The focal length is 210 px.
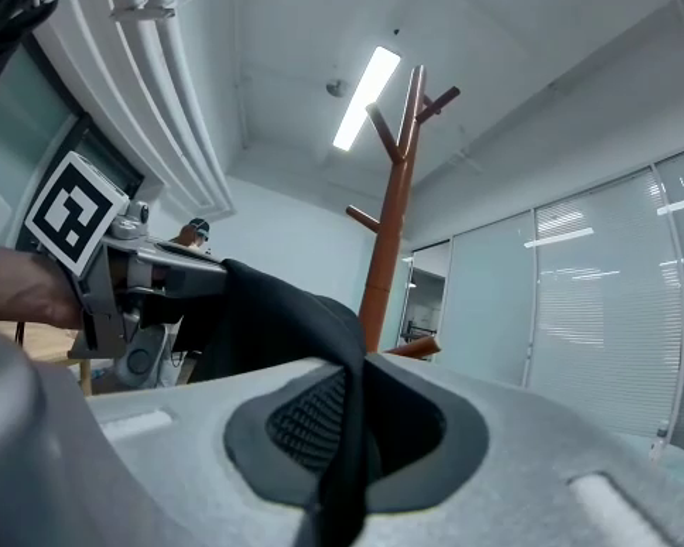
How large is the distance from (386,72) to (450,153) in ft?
5.399

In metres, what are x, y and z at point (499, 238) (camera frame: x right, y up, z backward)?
(1.589, 0.332, -1.826)

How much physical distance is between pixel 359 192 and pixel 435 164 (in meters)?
1.242

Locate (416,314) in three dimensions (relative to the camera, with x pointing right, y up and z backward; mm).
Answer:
(1181, -672, -3310)

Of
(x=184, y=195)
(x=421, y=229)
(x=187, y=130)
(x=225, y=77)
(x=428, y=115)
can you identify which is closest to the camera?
(x=428, y=115)

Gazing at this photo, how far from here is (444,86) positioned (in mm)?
1523

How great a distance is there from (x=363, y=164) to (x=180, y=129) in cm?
257.0

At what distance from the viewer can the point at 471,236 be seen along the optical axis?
219.7 cm

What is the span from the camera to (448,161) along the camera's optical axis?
263.8 centimetres

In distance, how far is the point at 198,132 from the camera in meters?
1.145

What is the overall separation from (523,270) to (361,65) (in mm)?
2446

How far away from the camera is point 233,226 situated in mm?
2747

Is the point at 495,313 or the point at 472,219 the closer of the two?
the point at 495,313

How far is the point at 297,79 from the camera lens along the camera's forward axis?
1.791m

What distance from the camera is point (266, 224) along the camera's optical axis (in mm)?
2851

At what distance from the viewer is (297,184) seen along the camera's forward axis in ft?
9.791

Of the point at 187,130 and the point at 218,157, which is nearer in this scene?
the point at 187,130

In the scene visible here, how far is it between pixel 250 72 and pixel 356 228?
8.094ft

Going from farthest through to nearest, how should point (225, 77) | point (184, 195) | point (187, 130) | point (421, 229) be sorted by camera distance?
point (421, 229), point (184, 195), point (225, 77), point (187, 130)

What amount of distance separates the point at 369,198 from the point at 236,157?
2.156 meters

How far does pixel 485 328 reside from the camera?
1.800 meters

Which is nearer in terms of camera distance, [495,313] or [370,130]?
[495,313]

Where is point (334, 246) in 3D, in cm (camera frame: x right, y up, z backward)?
(-11.4, 38.5, -306.4)
